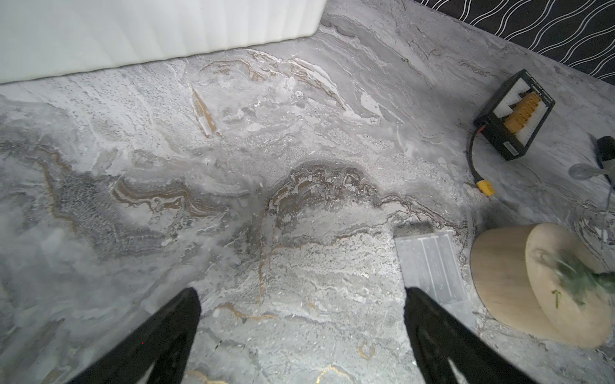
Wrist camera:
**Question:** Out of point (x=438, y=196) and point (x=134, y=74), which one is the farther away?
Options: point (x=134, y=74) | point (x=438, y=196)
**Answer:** point (x=438, y=196)

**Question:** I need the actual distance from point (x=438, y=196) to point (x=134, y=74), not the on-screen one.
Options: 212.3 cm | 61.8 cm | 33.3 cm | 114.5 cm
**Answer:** 33.3 cm

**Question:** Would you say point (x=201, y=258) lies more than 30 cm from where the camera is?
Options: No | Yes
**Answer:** No

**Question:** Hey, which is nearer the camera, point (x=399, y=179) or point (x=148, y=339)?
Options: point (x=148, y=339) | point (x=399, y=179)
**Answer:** point (x=148, y=339)

